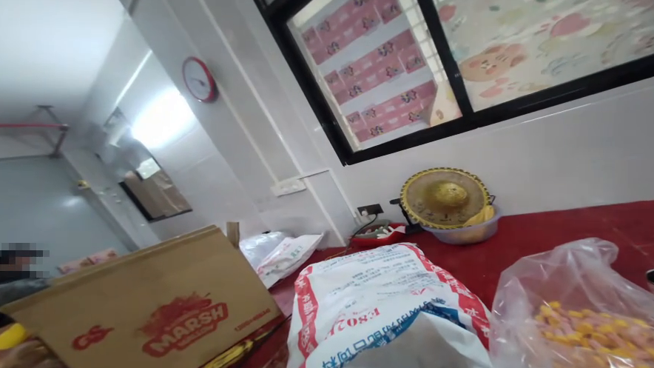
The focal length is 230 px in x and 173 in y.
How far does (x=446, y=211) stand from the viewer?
0.974m

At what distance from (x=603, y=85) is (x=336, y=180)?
1.320 meters

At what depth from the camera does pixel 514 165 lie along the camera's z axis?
93.2 centimetres

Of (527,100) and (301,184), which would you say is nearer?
(527,100)

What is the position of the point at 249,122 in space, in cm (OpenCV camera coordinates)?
(-43.4, -46.5, 143.5)

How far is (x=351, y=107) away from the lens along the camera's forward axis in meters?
1.338

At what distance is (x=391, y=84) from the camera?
116.7 centimetres

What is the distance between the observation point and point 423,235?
112.3cm

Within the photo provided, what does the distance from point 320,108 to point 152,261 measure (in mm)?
1232

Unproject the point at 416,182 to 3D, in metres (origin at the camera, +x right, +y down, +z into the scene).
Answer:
(0.448, -0.010, 1.094)

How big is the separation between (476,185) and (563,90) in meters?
0.575

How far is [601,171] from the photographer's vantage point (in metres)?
0.780

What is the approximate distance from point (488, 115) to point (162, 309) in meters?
1.573

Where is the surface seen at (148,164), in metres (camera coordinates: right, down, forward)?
(-3.917, -0.552, 5.817)

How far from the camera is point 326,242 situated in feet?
5.042

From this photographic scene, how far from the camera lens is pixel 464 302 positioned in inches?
20.59

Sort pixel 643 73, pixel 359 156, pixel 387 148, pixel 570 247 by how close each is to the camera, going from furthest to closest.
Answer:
pixel 359 156 > pixel 387 148 > pixel 643 73 > pixel 570 247

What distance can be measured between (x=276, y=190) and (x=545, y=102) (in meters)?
1.512

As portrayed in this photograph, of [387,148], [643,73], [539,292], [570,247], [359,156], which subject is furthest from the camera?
[359,156]

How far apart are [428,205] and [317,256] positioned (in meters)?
0.874

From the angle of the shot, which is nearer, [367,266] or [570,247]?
[570,247]

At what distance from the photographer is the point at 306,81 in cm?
139.7

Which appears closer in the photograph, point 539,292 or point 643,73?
point 539,292
